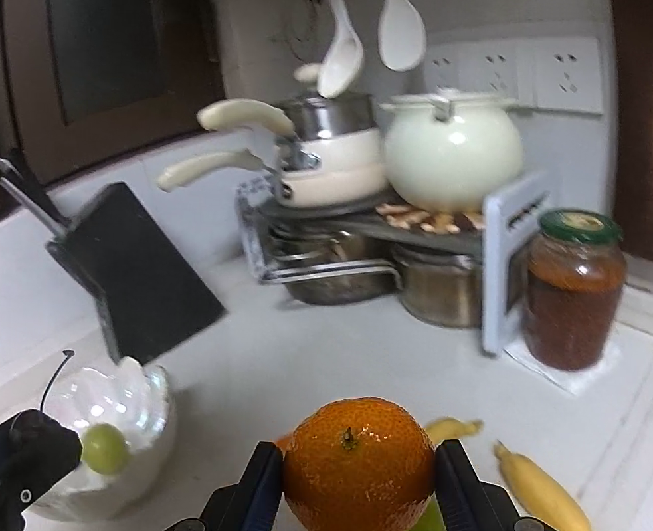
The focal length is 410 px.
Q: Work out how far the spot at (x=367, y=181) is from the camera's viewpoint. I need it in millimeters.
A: Close to 508 mm.
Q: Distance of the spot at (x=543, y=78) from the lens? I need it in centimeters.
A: Close to 40.1 cm.
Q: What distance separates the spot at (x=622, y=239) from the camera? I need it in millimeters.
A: 367 mm.
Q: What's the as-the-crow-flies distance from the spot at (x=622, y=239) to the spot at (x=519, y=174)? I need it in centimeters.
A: It's about 13.8 cm.
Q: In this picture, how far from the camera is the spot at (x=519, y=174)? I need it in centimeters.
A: The spot at (x=519, y=174) sits about 40.1 cm away.
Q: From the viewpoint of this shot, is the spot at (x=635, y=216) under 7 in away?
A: No
